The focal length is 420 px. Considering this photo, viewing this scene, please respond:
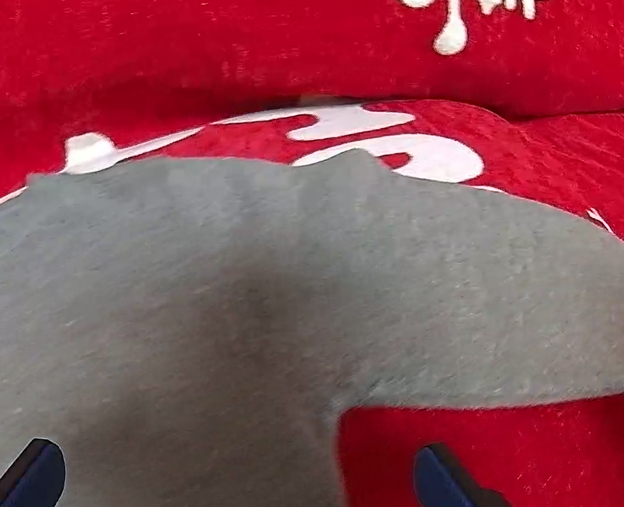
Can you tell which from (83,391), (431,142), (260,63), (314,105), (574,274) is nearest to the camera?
(83,391)

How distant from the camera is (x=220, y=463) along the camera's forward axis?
13.4 cm

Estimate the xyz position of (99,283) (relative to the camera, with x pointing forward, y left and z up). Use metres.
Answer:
(0.190, 0.106, -0.013)

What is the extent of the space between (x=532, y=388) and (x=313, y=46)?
0.788ft

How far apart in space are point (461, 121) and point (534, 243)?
14.4cm

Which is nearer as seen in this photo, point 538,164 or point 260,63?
point 260,63

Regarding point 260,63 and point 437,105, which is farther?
point 437,105

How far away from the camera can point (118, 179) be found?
0.24 metres

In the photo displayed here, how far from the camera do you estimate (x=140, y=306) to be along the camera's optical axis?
0.18 metres

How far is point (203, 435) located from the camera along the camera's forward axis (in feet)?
0.46

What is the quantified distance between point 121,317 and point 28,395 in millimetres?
59

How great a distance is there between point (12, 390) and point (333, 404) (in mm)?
147

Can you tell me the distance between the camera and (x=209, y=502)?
0.406 feet

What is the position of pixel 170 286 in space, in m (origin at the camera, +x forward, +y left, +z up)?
(0.188, 0.066, -0.015)

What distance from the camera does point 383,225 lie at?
209 millimetres

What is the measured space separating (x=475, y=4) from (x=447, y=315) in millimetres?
248

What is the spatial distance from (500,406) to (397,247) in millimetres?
88

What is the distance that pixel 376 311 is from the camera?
176 millimetres

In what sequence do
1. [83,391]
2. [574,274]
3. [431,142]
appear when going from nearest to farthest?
1. [83,391]
2. [574,274]
3. [431,142]

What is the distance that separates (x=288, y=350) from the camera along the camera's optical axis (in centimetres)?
16.4

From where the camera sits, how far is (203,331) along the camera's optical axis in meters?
0.17

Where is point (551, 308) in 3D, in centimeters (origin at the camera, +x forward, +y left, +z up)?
(18.9, -12.4, -2.2)

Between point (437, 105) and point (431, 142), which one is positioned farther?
point (437, 105)
